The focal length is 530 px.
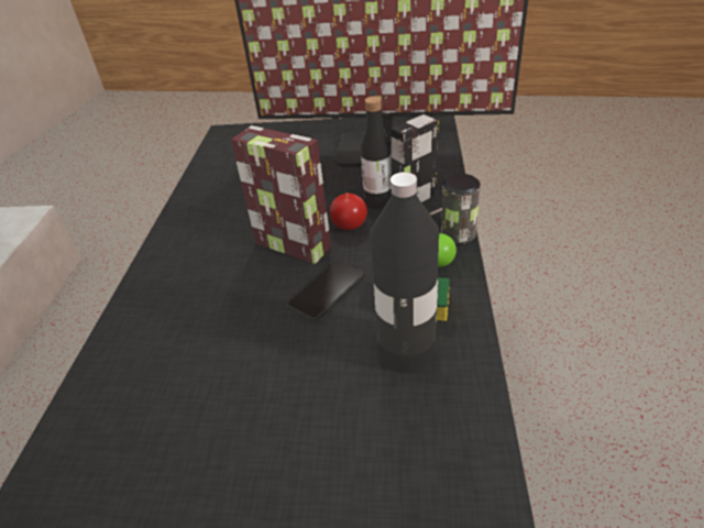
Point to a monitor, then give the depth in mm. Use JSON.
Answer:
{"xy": [382, 58], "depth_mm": 1189}

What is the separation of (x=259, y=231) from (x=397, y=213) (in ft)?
1.541

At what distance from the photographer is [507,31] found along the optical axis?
111.9 cm

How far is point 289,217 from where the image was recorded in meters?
0.971

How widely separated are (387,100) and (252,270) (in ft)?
1.755

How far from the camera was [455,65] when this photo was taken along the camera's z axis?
3.863 feet

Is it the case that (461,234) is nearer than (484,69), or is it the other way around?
(461,234)

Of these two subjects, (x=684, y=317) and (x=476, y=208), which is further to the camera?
(x=684, y=317)

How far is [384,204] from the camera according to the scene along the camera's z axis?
1.135 meters

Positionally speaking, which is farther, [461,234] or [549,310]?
[549,310]

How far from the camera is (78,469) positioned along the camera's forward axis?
2.351ft

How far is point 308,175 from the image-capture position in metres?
0.909

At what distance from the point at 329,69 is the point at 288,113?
0.154 metres

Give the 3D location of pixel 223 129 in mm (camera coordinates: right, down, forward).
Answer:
(-368, -387, 1508)

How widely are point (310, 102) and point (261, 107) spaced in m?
0.127

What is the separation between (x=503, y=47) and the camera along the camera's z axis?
114.1cm

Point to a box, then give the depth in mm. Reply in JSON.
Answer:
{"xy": [417, 153], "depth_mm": 1064}

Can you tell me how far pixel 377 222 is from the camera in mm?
674

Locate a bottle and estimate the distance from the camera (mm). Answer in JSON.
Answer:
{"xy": [375, 157], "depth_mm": 1061}

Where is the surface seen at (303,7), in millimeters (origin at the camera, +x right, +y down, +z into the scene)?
(-106, -553, 1139)

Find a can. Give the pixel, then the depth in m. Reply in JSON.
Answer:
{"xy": [460, 207], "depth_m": 0.968}
